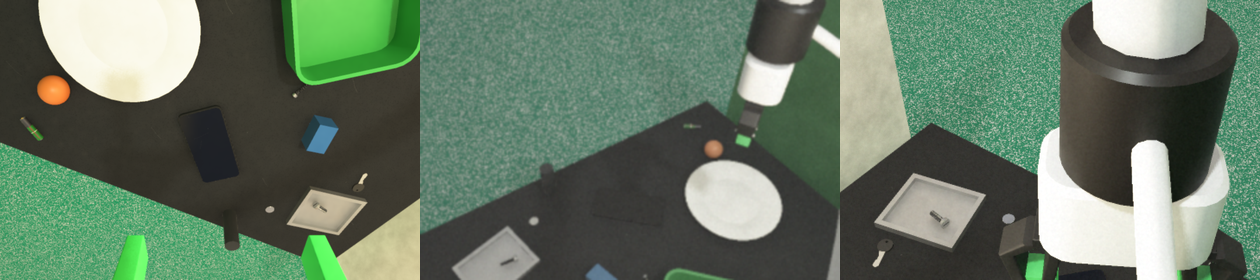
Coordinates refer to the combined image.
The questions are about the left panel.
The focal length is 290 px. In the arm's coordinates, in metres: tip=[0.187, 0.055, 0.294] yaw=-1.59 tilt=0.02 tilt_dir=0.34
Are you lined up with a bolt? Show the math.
Bolt: pixel (299, 91)
Going straight down, the gripper lands at: (211, 39)
Offset right in the picture ~ 0.136 m
Offset up in the picture ~ -0.076 m
Picture right, in the arm's axes = (cos(yaw), sin(yaw)) = (cos(-1.59), sin(-1.59)) = (-0.019, -1.000)
Picture up, in the arm's axes = (-sin(yaw), cos(yaw)) = (1.000, -0.019)
Move = offset right * picture right + offset up * picture up = 0.136 * (-0.019, -1.000) + (-0.076) * (1.000, -0.019) = (-0.079, -0.135) m
Goal = tip + move = (0.187, 0.055) + (-0.079, -0.135) = (0.108, -0.080) m
Distance to move = sqrt((-0.079)**2 + (-0.135)**2) = 0.156 m
Lined up (within 0.02 m)? 0.156 >= 0.02, so no
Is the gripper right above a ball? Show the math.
Ball: pixel (53, 90)
Going straight down, the gripper lands at: (211, 39)
Offset right in the picture ~ -0.222 m
Offset up in the picture ~ -0.061 m
Picture right, in the arm's axes = (cos(yaw), sin(yaw)) = (cos(-1.59), sin(-1.59)) = (-0.019, -1.000)
Picture up, in the arm's axes = (-sin(yaw), cos(yaw)) = (1.000, -0.019)
Move = offset right * picture right + offset up * picture up = -0.222 * (-0.019, -1.000) + (-0.061) * (1.000, -0.019) = (-0.057, 0.223) m
Goal = tip + move = (0.187, 0.055) + (-0.057, 0.223) = (0.130, 0.278) m
Distance to move = sqrt((-0.057)**2 + 0.223**2) = 0.230 m
Lined up (within 0.02 m)? 0.230 >= 0.02, so no
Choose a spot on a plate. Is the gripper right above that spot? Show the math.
Plate: pixel (123, 43)
Going straight down, the gripper lands at: (211, 39)
Offset right in the picture ~ -0.122 m
Offset up in the picture ~ -0.006 m
Picture right, in the arm's axes = (cos(yaw), sin(yaw)) = (cos(-1.59), sin(-1.59)) = (-0.019, -1.000)
Picture up, in the arm's axes = (-sin(yaw), cos(yaw)) = (1.000, -0.019)
Move = offset right * picture right + offset up * picture up = -0.122 * (-0.019, -1.000) + (-0.006) * (1.000, -0.019) = (-0.004, 0.122) m
Goal = tip + move = (0.187, 0.055) + (-0.004, 0.122) = (0.183, 0.177) m
Distance to move = sqrt((-0.004)**2 + 0.122**2) = 0.122 m
Lined up (within 0.02 m)? 0.122 >= 0.02, so no
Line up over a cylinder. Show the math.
Cylinder: pixel (230, 230)
Going straight down, the gripper lands at: (211, 39)
Offset right in the picture ~ 0.043 m
Offset up in the picture ~ -0.346 m
Picture right, in the arm's axes = (cos(yaw), sin(yaw)) = (cos(-1.59), sin(-1.59)) = (-0.019, -1.000)
Picture up, in the arm's axes = (-sin(yaw), cos(yaw)) = (1.000, -0.019)
Move = offset right * picture right + offset up * picture up = 0.043 * (-0.019, -1.000) + (-0.346) * (1.000, -0.019) = (-0.347, -0.036) m
Goal = tip + move = (0.187, 0.055) + (-0.347, -0.036) = (-0.160, 0.019) m
Distance to move = sqrt((-0.347)**2 + (-0.036)**2) = 0.349 m
Lined up to begin with (within 0.02 m)? 0.349 >= 0.02, so no
